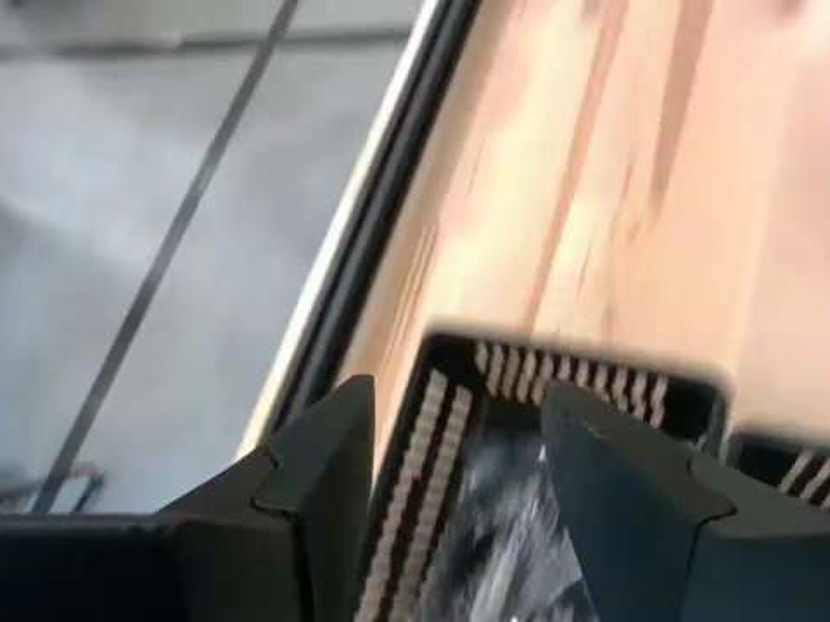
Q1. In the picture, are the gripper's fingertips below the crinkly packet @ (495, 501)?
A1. no

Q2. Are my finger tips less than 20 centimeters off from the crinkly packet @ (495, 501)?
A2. yes

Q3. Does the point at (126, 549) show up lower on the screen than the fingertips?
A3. yes

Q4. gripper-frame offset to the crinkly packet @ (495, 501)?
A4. right by 2.4 centimeters, down by 9.4 centimeters and forward by 9.3 centimeters

